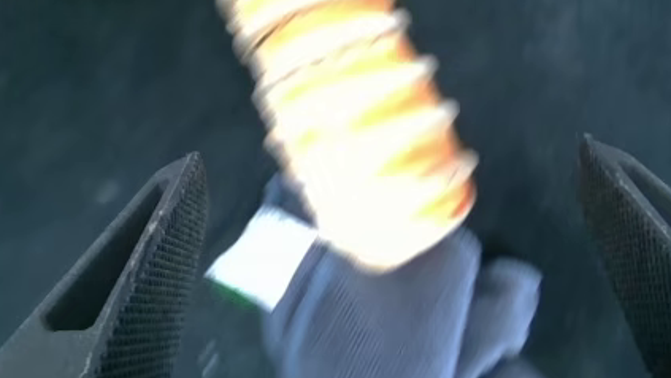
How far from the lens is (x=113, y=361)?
0.072 m

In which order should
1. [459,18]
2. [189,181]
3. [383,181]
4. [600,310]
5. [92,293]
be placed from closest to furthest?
1. [92,293]
2. [189,181]
3. [383,181]
4. [459,18]
5. [600,310]

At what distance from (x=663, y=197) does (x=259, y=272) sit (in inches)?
4.69

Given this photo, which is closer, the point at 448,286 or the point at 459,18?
the point at 448,286

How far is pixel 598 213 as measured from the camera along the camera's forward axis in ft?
0.350

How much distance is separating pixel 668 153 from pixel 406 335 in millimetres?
197

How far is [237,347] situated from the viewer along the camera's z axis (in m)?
0.196

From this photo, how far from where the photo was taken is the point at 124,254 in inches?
3.34

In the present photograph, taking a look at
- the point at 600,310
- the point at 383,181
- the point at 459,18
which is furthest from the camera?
the point at 600,310

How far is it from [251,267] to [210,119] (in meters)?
0.058

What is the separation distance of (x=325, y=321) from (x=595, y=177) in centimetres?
8.9

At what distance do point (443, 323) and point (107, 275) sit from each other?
0.112m

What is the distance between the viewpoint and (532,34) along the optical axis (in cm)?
23.6

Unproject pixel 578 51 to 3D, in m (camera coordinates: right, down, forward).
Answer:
(0.118, -0.067, 0.244)

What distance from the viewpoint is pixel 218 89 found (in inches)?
7.56

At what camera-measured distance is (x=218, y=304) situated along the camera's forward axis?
0.633 feet

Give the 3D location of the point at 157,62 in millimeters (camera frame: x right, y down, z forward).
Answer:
(-64, -46, 185)

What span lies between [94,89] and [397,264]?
12.0cm

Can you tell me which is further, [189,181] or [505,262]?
[505,262]

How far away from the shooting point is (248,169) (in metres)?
0.196

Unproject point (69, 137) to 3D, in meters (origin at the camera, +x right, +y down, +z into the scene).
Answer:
(-0.091, -0.018, 0.177)

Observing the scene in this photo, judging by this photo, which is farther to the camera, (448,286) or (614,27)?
(614,27)

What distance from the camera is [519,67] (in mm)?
234
